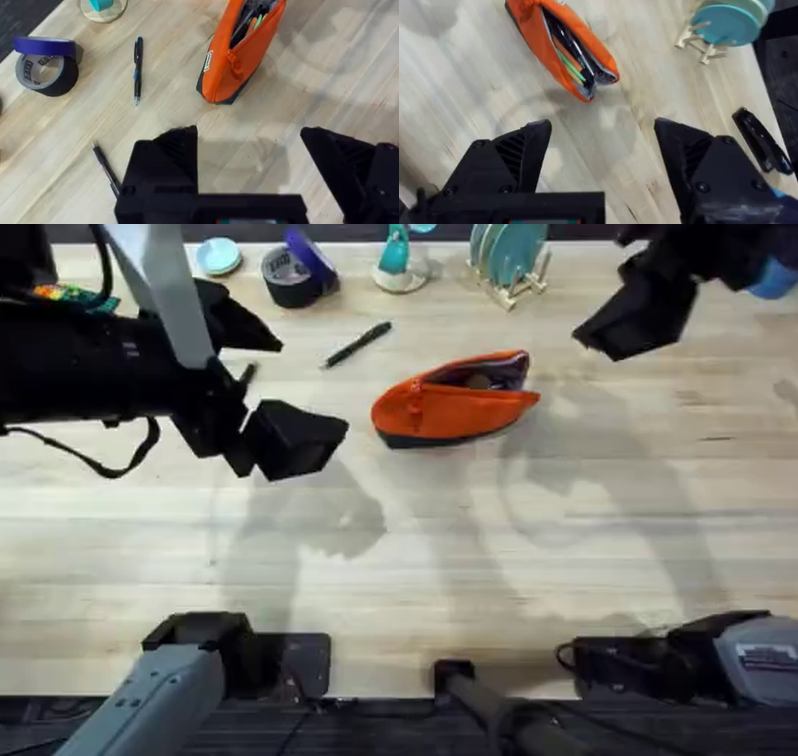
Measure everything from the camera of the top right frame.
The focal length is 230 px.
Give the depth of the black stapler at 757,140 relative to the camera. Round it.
Looks like 53 cm.
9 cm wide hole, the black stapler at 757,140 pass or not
yes
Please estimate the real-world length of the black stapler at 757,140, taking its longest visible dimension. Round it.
About 17 cm.
